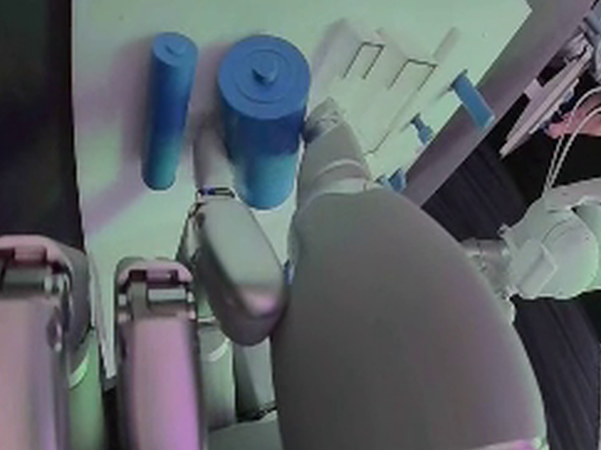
is the thick blue cylinder thinner than 6.9 centimetres across yep
Please tell me the depth of the thick blue cylinder as seen from the camera. No need to be exact. Write numbers in words. eleven centimetres
